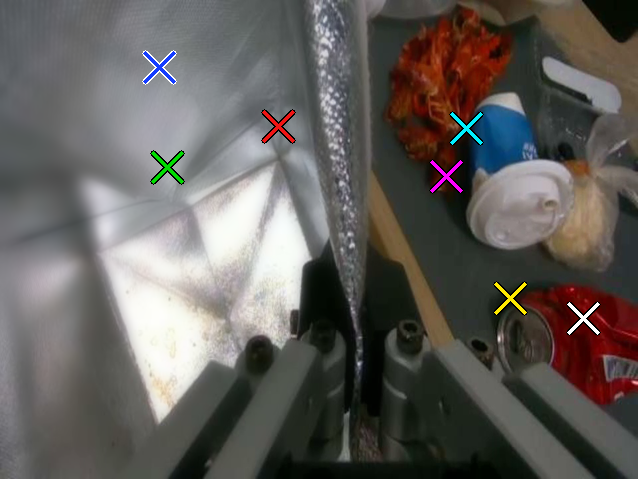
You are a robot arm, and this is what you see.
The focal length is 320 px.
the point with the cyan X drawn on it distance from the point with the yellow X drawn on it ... 0.148 meters
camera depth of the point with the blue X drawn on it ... 0.141 meters
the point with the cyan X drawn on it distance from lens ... 0.363 meters
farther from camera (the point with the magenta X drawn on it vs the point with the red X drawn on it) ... the point with the magenta X drawn on it
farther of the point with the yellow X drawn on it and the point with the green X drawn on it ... the point with the yellow X drawn on it
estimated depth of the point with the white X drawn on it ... 0.282 meters
